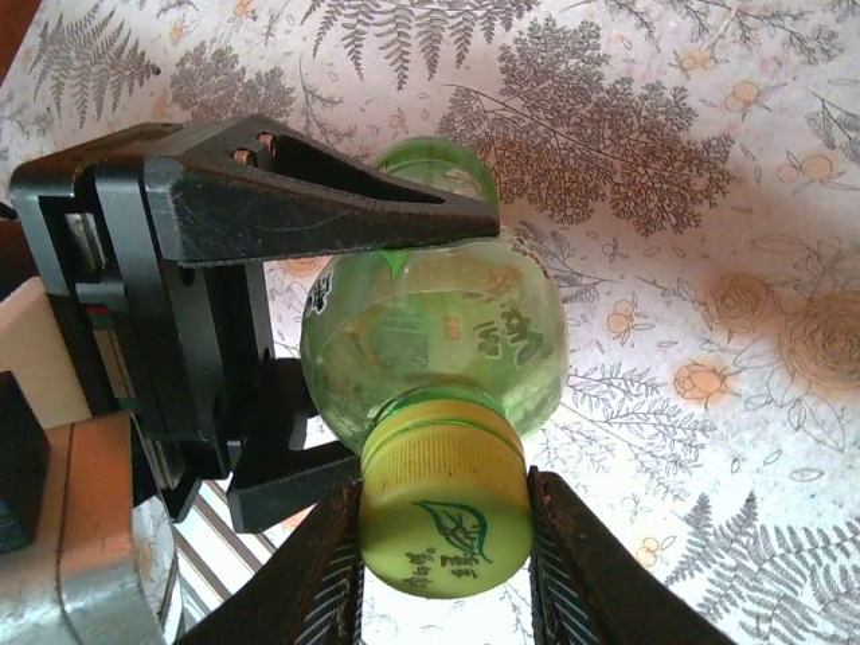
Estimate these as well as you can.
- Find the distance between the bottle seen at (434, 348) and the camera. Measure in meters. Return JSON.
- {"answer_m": 0.11}
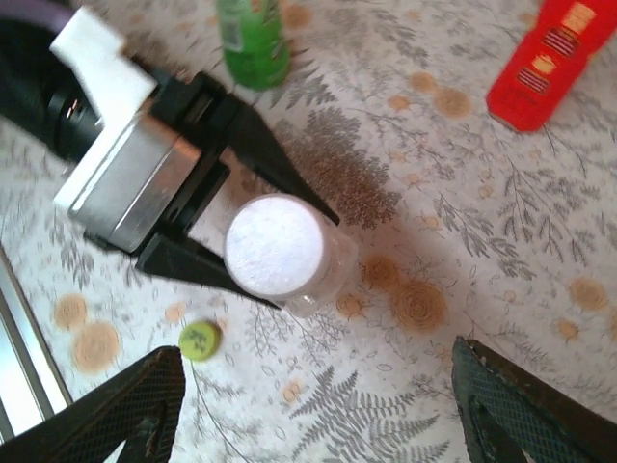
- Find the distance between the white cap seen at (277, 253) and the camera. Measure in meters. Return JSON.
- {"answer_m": 0.13}
